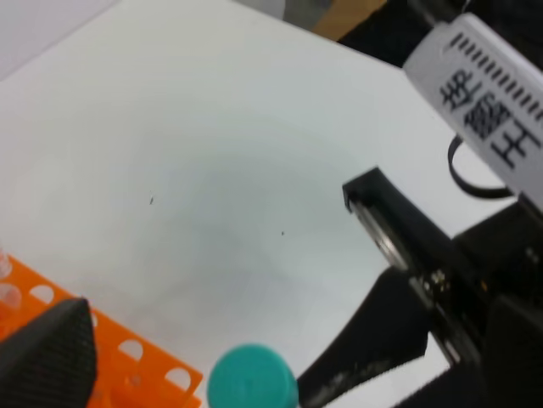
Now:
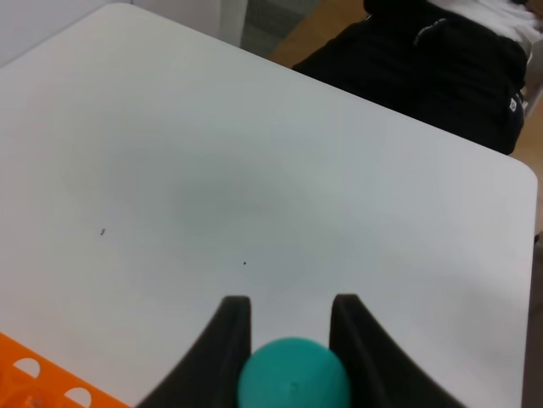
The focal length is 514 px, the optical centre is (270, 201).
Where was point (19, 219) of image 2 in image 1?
[75, 199]
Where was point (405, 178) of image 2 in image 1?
[437, 163]
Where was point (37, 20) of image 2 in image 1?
[88, 12]
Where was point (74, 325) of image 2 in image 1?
[125, 294]
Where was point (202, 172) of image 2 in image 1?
[240, 157]
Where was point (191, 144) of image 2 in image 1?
[230, 129]
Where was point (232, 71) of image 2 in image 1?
[270, 59]
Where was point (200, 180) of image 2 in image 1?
[239, 164]
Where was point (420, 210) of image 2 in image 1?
[451, 194]
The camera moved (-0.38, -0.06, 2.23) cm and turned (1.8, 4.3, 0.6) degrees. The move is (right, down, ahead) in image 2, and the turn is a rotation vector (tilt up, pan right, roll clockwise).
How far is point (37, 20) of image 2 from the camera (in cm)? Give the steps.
Match in image 1: (88, 12)
Lens distortion: small
Without the rotation = (88, 12) rotated by (-1.8, -4.3, -0.6) degrees = (44, 27)
Parallax in x = 44 - 37 = 7 px, too small to triangulate
Depth by eye ~ 50.8 cm
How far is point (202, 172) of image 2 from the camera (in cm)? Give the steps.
Match in image 1: (240, 157)
Lens distortion: small
Without the rotation = (240, 157) rotated by (-1.8, -4.3, -0.6) degrees = (201, 173)
Parallax in x = 201 - 202 = -1 px, too small to triangulate
Depth by eye ~ 41.7 cm
